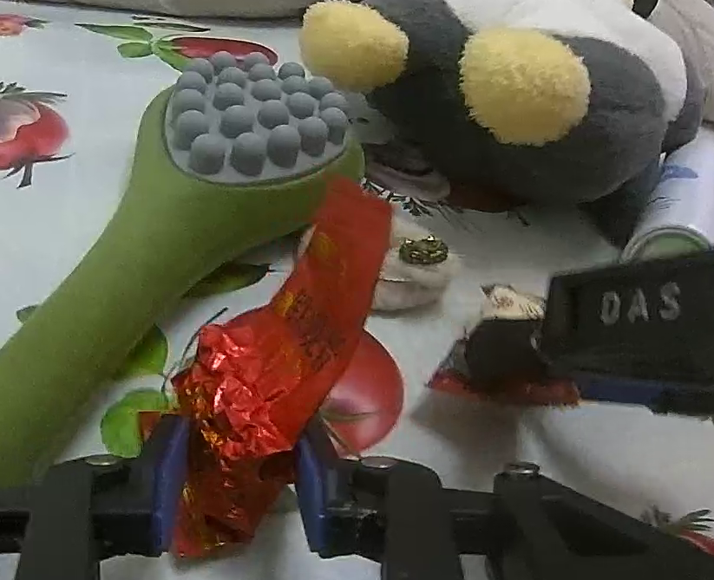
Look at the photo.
Of the spot at column 469, row 212 and the spot at column 47, row 244, the camera is farther from the spot at column 469, row 212.
In this photo, of the spot at column 459, row 381 and the spot at column 258, row 368, the more distant one is the spot at column 459, row 381.
Of the spot at column 102, row 42 and the spot at column 86, row 407, the camera is farther from the spot at column 102, row 42.
The actual distance between the spot at column 102, row 42 and the spot at column 459, row 381 is close to 11.5 in.
Relative to the camera, the spot at column 415, row 269 sits at a depth of 10.0 in.
The distance from the spot at column 469, row 212 to the spot at column 415, row 269 is 4.0 in.
